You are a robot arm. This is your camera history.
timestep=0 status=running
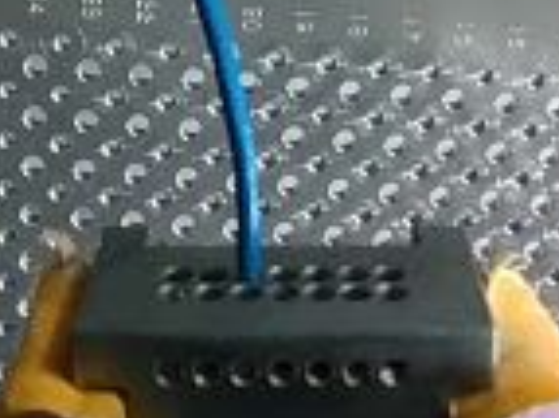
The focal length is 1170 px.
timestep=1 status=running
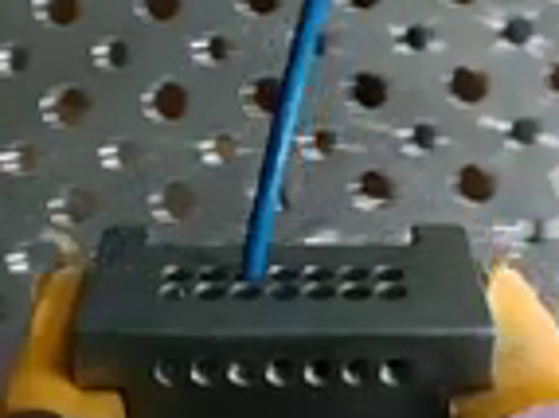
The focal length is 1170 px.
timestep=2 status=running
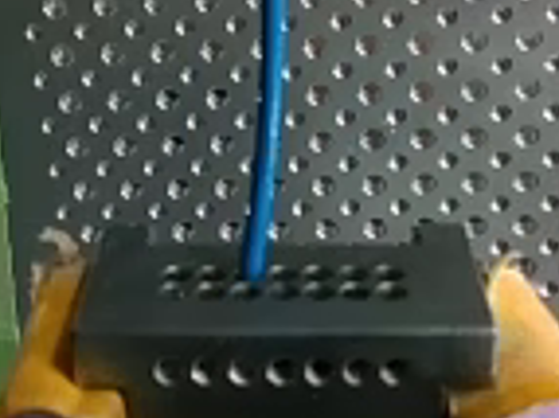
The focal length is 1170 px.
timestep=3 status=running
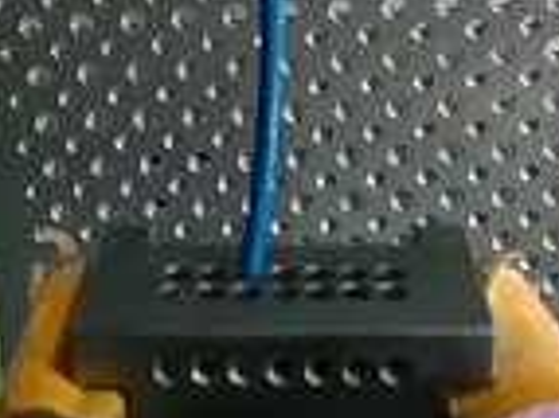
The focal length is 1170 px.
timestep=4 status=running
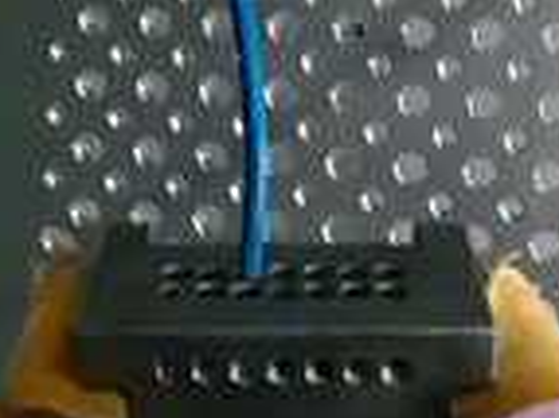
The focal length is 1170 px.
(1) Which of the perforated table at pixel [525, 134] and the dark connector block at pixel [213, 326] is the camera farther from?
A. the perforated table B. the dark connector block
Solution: A
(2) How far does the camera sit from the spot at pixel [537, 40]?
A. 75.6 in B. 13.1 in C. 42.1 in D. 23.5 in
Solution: B
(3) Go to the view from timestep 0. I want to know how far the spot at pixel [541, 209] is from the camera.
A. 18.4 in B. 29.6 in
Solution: A
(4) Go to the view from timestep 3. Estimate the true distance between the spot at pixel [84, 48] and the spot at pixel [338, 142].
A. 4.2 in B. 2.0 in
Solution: A
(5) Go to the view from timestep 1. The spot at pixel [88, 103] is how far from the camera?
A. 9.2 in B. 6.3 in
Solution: A
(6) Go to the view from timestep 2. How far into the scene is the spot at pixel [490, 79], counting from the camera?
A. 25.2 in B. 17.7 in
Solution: B
